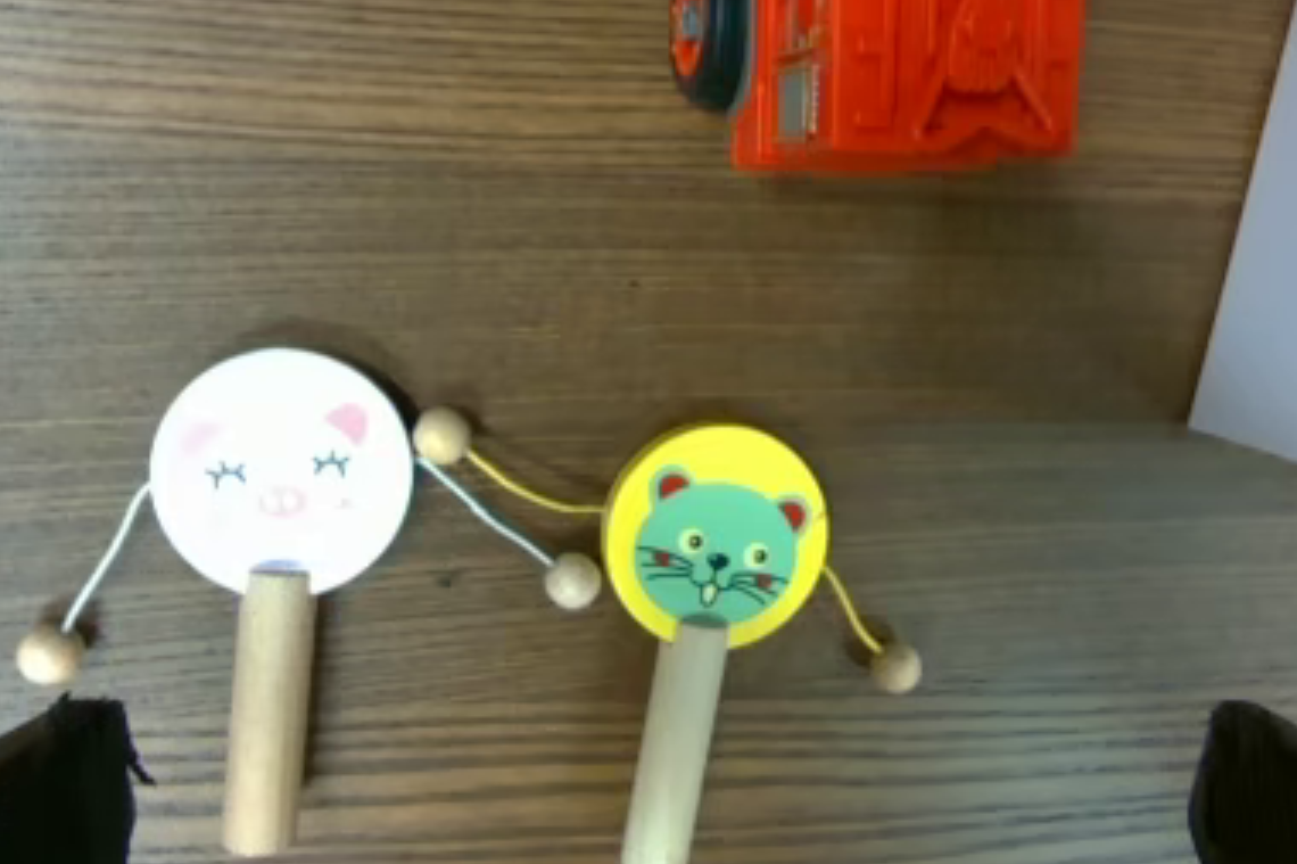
The width of the cat-face drum at column 718, row 513 is 5 centimetres.
